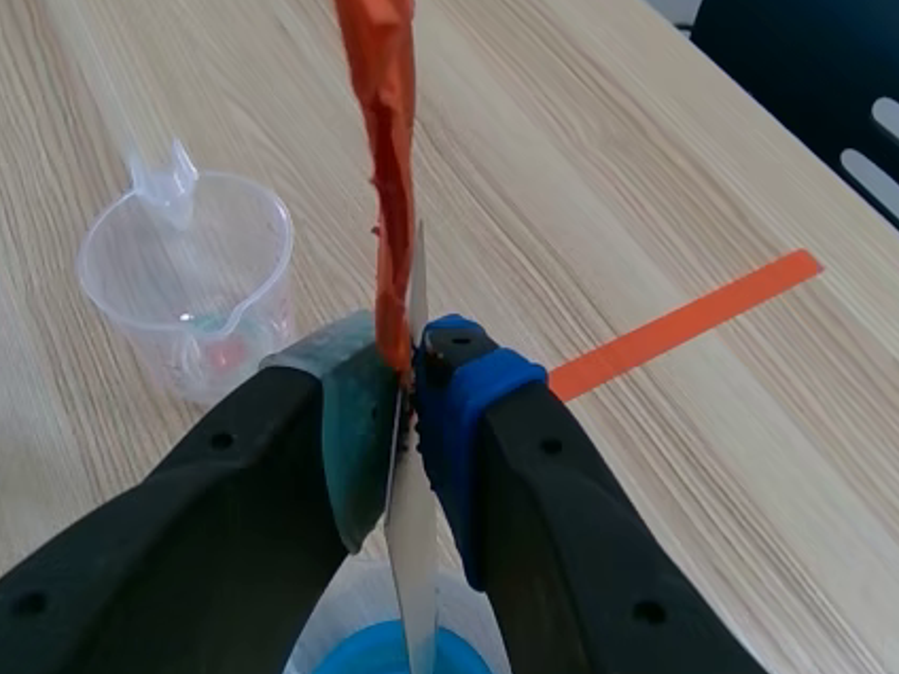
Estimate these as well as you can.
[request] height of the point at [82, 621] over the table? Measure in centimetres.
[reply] 32.0
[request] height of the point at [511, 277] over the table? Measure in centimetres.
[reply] 0.0
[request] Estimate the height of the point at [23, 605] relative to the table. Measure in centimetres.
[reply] 31.7
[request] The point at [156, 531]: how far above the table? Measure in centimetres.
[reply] 31.4
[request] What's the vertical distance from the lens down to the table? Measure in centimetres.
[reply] 38.5
